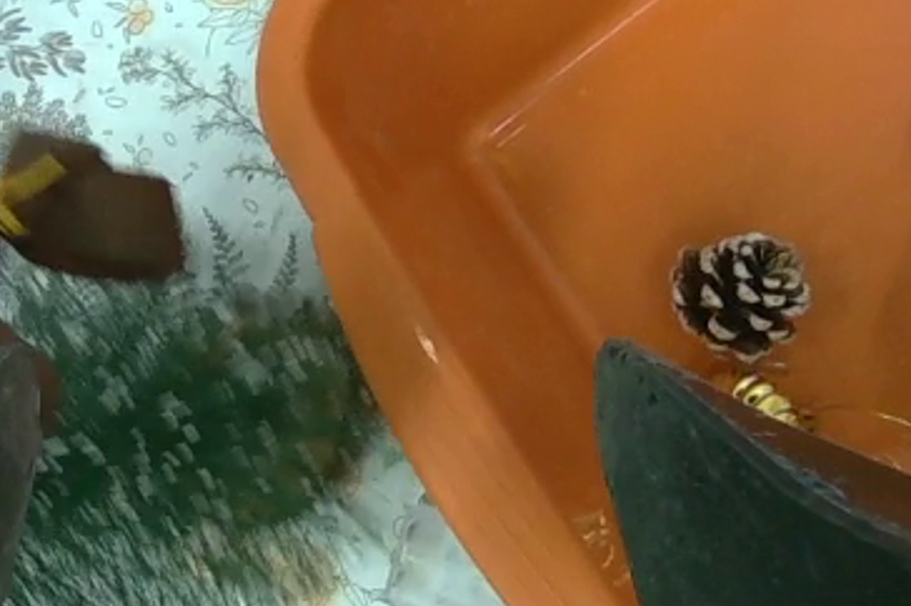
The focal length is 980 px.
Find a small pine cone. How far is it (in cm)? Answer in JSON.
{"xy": [739, 286], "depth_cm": 28.0}
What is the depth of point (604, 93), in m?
0.343
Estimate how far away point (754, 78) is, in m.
0.324
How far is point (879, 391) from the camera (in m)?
0.292
